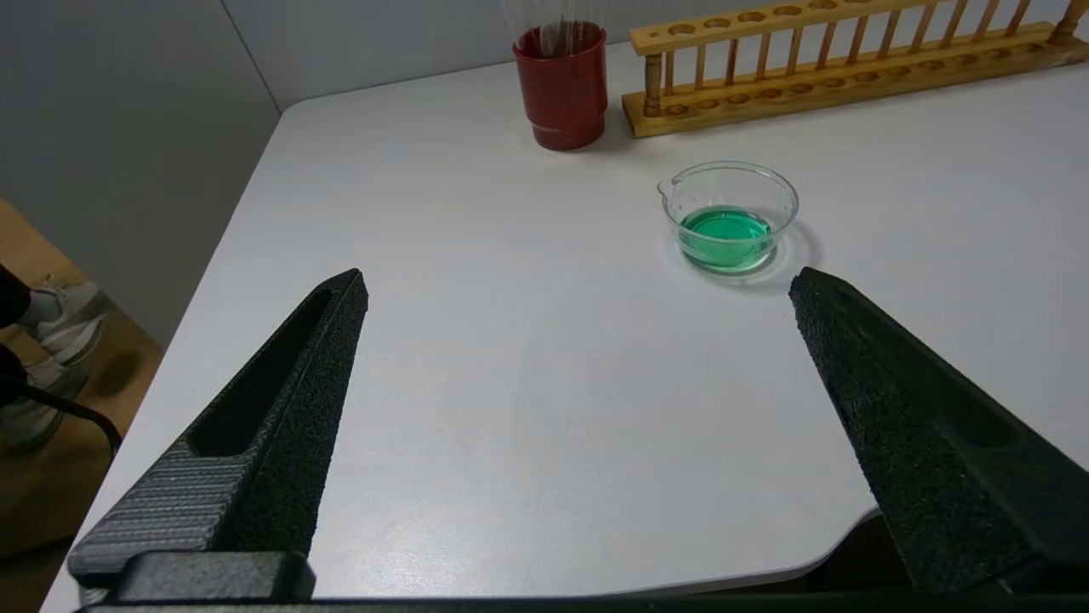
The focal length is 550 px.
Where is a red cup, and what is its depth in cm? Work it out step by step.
Location: (565, 96)
Opposite edges: (559, 44), (575, 147)
Span in the image = √((575 − 559)² + (147 − 44)²) = 104 px
True span ≈ 9.2 cm
Distance from the camera = focal length × true span / span in the image = 550 × 9.2 / 104 = 48.7 cm
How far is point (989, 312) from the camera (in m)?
0.323
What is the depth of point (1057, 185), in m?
0.385
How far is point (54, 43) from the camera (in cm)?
62.0
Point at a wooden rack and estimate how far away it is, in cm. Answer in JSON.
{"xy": [950, 60], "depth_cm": 48.7}
